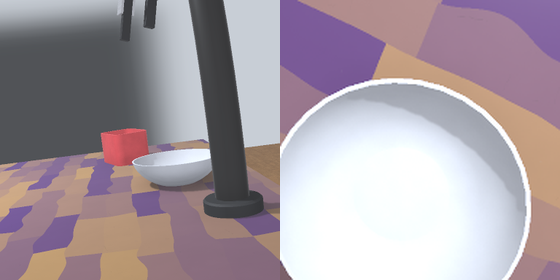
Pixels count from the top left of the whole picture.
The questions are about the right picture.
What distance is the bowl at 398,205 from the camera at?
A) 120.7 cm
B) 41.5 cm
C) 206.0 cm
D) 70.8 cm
B
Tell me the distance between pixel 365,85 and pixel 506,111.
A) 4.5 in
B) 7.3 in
A
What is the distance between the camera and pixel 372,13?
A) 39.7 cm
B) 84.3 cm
A
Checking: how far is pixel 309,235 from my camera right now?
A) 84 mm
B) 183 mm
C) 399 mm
C
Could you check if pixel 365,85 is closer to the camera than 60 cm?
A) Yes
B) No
A
